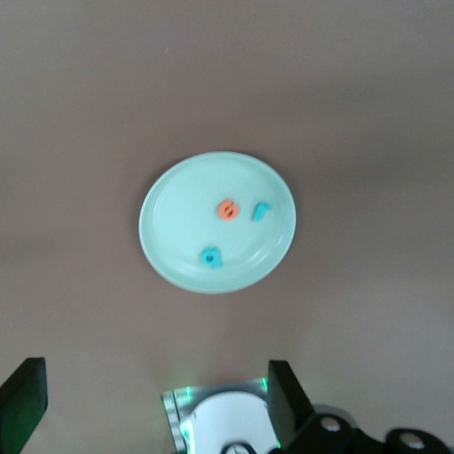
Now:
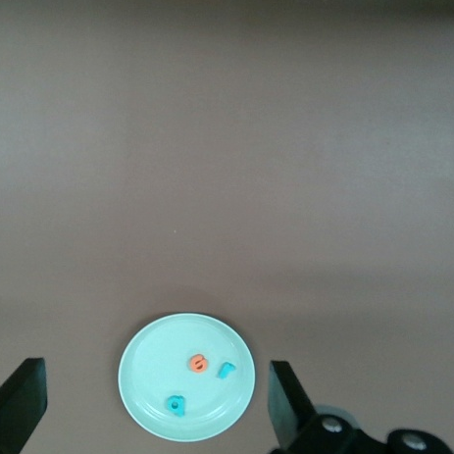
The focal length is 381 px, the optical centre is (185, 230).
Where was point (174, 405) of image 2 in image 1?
[209, 258]
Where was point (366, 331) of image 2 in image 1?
[429, 134]
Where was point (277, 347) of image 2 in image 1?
[319, 174]
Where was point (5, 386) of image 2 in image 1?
on the gripper
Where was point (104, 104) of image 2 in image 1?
out of view
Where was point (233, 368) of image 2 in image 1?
[269, 207]
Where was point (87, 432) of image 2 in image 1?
[125, 299]
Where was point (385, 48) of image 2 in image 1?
out of view
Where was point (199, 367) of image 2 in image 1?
[230, 213]
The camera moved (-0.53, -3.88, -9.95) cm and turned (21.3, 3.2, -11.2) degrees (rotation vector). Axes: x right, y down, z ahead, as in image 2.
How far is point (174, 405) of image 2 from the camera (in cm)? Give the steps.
Match in image 1: (209, 258)
Lens distortion: small
Without the rotation = (209, 258) rotated by (-21.3, -3.2, 11.2) degrees = (168, 413)
Disparity in y = 413 - 405 = 8 px, too small to triangulate
Depth: about 57.0 cm
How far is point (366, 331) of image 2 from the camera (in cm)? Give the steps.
Match in image 1: (429, 134)
Lens distortion: small
Without the rotation = (429, 134) rotated by (-21.3, -3.2, 11.2) degrees = (400, 323)
Disparity in x = 400 - 366 = 34 px
Pixels from centre = 400 - 185 = 215 px
Depth = (focal length * move right - pixels from centre * move ahead) / disparity = (381 * (-0.53) - 215 * (-9.95)) / 34 = (-201.93 - (-2139.25)) / 34 = 1937.32 / 34 = 57.0 cm
